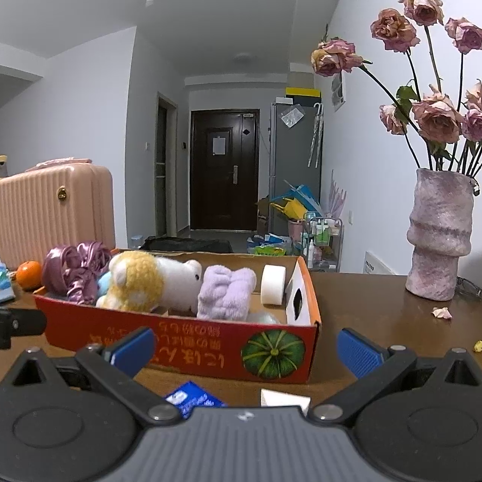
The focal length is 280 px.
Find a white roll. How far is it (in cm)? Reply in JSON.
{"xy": [273, 285], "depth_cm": 41.3}
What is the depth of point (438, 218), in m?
0.406
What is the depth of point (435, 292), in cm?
44.2
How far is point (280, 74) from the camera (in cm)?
384.3
